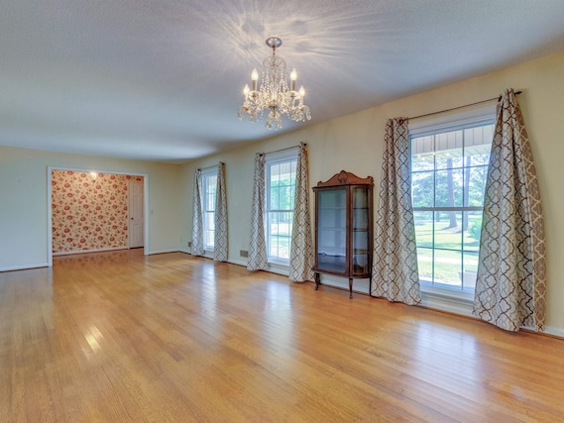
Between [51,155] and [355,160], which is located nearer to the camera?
[355,160]

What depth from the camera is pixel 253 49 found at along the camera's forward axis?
239 centimetres

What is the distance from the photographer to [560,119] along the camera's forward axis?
2459mm

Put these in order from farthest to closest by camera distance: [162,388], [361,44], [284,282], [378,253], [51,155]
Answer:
1. [51,155]
2. [284,282]
3. [378,253]
4. [361,44]
5. [162,388]

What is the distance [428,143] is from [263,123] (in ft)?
7.77

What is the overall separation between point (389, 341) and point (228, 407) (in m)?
1.49

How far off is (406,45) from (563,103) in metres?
1.52

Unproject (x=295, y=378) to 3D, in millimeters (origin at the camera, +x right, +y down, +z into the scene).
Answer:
(100, 1163, 2007)

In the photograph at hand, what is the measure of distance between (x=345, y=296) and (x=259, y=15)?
10.7 ft

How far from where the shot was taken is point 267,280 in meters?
4.81

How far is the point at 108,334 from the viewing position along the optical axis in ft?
9.19

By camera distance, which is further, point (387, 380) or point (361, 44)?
point (361, 44)

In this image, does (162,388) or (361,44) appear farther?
(361,44)

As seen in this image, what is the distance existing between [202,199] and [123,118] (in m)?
3.35

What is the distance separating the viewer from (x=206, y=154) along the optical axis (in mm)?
6765

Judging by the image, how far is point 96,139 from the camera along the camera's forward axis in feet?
17.6

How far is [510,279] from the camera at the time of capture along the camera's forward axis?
254 centimetres

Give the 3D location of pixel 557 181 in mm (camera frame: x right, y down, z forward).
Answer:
(2451, -264, 2473)

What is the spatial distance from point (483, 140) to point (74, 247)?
971 cm

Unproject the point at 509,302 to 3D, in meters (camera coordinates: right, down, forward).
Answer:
(2.08, 0.83, 2.55)

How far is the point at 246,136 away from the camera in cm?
519

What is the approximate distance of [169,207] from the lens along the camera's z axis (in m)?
8.27

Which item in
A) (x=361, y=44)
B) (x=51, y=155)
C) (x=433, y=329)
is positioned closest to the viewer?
(x=361, y=44)
